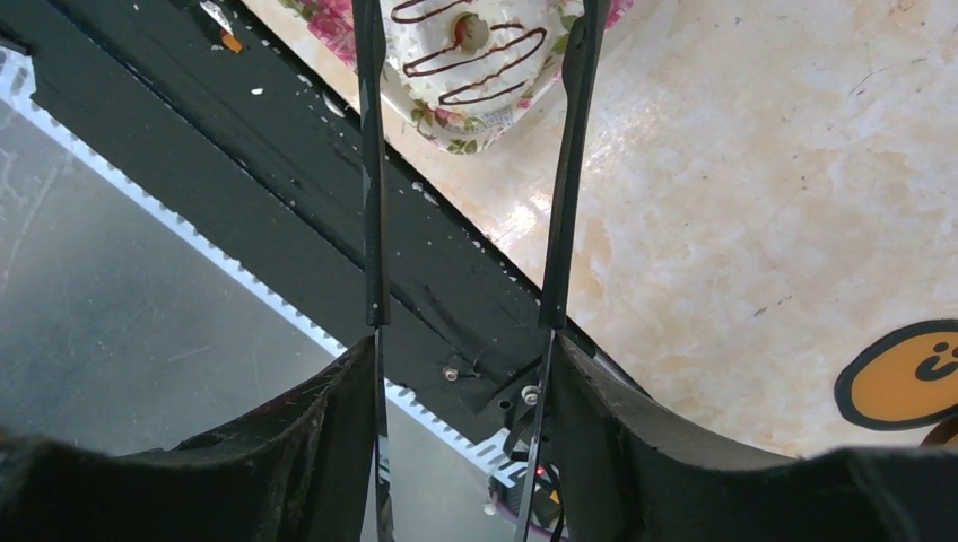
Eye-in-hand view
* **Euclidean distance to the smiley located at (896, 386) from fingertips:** 305 millimetres
